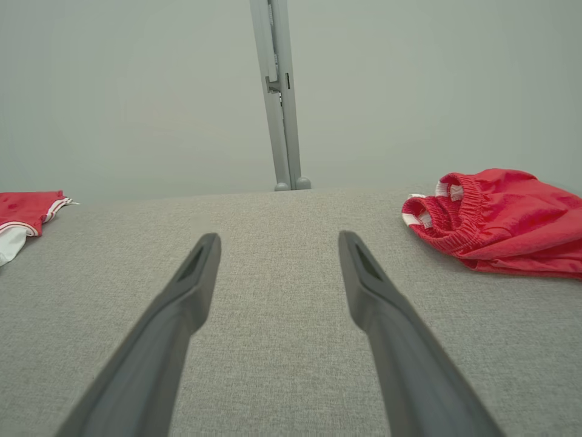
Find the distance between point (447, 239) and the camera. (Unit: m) 0.262 meters.
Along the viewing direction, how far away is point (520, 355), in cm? 20.7 centimeters.
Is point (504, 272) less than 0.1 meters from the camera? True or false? False.
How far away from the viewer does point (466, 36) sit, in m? 0.609 meters.
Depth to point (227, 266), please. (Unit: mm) 300 millimeters.
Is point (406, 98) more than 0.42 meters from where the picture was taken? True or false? True.
